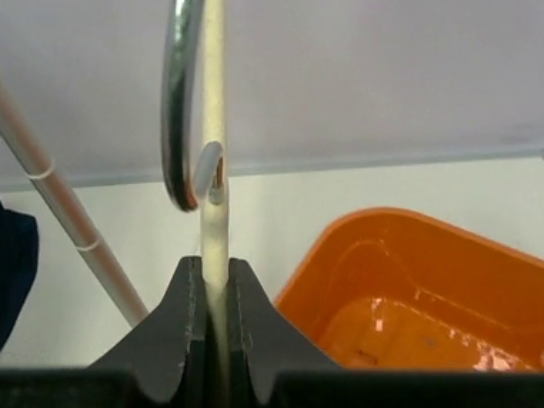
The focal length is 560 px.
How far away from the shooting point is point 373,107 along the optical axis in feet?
2.497

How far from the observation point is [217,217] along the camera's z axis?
12.9 centimetres

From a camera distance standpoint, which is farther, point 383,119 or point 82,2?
point 383,119

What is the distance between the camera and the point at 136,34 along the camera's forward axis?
661mm

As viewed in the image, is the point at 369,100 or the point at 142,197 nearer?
the point at 369,100

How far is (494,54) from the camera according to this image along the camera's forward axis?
701 millimetres

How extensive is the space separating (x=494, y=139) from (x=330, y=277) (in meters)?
0.382

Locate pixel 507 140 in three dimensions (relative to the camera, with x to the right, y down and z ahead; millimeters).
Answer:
(330, -90, 815)

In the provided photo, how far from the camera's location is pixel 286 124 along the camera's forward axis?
781 mm

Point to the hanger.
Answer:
(214, 66)

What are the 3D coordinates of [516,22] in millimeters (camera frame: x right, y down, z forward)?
(281, -211, 666)

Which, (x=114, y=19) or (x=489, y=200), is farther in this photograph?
(x=489, y=200)

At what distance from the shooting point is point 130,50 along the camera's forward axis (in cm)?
67.9

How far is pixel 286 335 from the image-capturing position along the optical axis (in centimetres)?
9.3

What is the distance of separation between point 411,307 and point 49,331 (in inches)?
17.23

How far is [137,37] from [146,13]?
3.6 centimetres

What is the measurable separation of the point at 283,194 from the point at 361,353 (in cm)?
26.2

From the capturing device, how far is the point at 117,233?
773 mm
